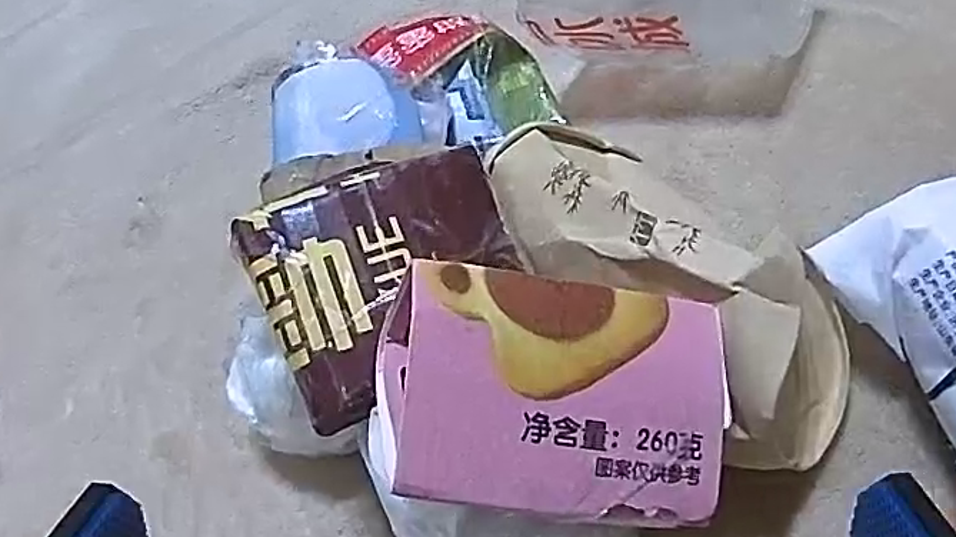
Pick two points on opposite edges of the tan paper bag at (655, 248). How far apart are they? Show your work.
Physical span: about 10.0 cm
Edge pixels: (532, 125), (836, 429)
Span in the image = sqrt((836 - 532)^2 + (429 - 125)^2) = 430 px
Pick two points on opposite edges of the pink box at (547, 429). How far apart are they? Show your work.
Physical span: about 4.0 cm
Edge pixels: (534, 514), (570, 283)
Span in the image = sqrt((570 - 534)^2 + (514 - 283)^2) = 234 px
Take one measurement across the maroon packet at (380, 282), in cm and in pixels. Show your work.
Physical span: about 5.4 cm
Edge pixels: (273, 330), (505, 226)
Span in the image = sqrt((505 - 273)^2 + (330 - 226)^2) = 254 px
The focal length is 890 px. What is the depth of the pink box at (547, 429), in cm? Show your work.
Depth = focal length * physical span / span in the image = 890 * 4.0 / 234 = 15.2 cm
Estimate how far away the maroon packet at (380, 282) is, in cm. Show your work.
Depth = focal length * physical span / span in the image = 890 * 5.4 / 254 = 18.9 cm
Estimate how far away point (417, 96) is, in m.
0.234
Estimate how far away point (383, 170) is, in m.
0.192
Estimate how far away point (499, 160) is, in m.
0.204
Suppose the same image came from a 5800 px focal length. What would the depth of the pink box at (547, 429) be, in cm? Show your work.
Depth = focal length * physical span / span in the image = 5800 * 4.0 / 234 = 99.1 cm
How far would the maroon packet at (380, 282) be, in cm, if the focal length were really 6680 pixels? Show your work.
Depth = focal length * physical span / span in the image = 6680 * 5.4 / 254 = 142.0 cm
